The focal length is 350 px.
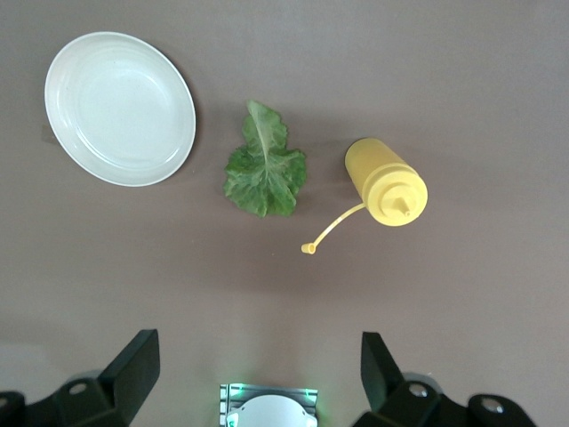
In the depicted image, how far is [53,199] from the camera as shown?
531 mm

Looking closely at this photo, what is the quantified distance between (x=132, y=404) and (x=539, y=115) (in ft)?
1.877

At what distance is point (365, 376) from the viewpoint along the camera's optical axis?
0.140m

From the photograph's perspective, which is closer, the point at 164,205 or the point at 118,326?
the point at 164,205

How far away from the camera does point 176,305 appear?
60.9 centimetres

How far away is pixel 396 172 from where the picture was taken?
1.125ft

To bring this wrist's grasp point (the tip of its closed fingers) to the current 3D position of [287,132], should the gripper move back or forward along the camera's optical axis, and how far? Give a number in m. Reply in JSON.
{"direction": "forward", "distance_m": 0.318}

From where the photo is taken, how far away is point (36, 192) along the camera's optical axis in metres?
0.526

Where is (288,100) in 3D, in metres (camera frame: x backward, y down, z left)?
(-0.469, -0.157, -0.002)

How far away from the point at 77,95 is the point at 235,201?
10.00 inches

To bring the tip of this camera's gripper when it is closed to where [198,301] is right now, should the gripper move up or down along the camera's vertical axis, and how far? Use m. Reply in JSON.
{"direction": "down", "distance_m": 0.092}

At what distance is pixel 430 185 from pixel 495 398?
45.4 centimetres

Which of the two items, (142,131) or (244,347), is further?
(244,347)

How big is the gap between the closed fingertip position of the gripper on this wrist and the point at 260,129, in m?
0.349

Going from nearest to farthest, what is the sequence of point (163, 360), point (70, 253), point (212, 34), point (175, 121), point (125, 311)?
1. point (212, 34)
2. point (175, 121)
3. point (70, 253)
4. point (125, 311)
5. point (163, 360)

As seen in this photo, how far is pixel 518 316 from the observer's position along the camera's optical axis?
61.0cm

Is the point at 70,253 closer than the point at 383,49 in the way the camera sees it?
No

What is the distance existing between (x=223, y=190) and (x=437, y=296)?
0.407 metres

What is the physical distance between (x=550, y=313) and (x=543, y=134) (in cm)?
33.3

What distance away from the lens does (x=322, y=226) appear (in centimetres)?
54.5

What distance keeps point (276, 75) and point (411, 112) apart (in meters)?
0.191

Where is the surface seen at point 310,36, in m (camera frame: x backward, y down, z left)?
(-0.436, -0.228, -0.031)

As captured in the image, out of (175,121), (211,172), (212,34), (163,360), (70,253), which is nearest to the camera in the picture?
(212,34)

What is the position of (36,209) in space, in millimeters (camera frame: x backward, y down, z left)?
(-538, -9, 396)

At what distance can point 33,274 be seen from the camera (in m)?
0.587

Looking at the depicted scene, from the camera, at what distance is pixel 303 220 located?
54.1 cm

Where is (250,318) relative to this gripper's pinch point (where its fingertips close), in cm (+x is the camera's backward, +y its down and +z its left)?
(-45.5, 12.5, 5.5)
